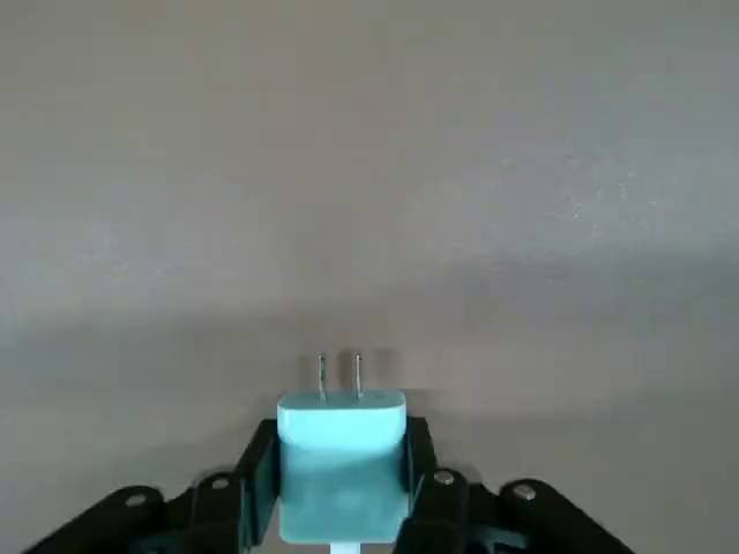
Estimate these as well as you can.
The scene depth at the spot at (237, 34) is 6.6 inches.
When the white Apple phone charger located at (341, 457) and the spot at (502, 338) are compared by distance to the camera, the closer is the white Apple phone charger located at (341, 457).
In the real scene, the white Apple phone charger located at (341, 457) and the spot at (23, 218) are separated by 5.8 inches, point to point.
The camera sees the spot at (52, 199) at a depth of 6.6 inches.
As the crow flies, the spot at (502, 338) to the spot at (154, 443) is 5.3 inches.
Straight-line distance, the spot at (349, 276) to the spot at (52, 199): 4.6 inches.
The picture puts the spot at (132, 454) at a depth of 6.5 inches.
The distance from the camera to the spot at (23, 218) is 6.6 inches.
